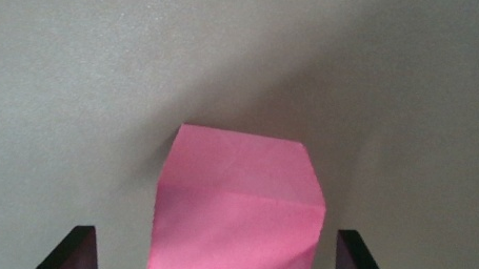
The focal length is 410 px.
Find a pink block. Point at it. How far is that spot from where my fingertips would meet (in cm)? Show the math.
Where the fingertips would meet: at (216, 250), depth ≈ 16.4 cm
Pink block: at (240, 207), depth ≈ 14.2 cm
Ahead = object depth − fingertip depth = 14.2 − 16.4 = -2.2 cm
Right of the fingertips ≈ 1.0 cm
Down from the fingertips ≈ -2.4 cm
Total distance = √(ahead² + right² + down²) = √((-2.2)² + 1.0² + (-2.4)²) = 3.4 cm
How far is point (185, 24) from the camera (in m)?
0.183
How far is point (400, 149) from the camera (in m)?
0.197
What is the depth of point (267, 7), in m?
0.181
